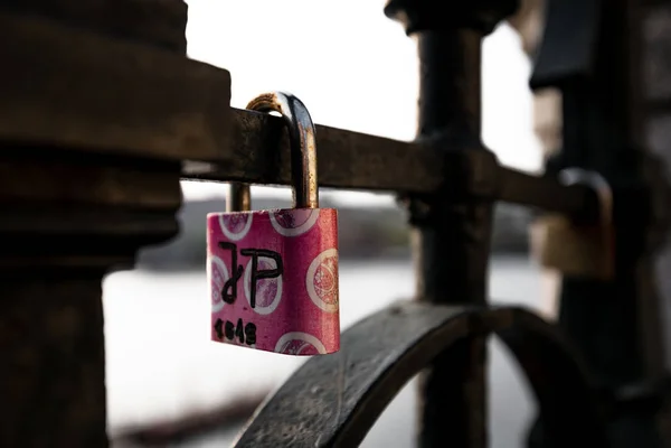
Next: overall length of the padlock at (276, 257). A rough figure will do.
7 centimeters.
Looking at the padlock at (276, 257), how wide is it? A rough figure will do.
4 centimeters.
Is the width of the padlock shackle at (298, 151) above 1 centimeter? (yes/no)
Yes.
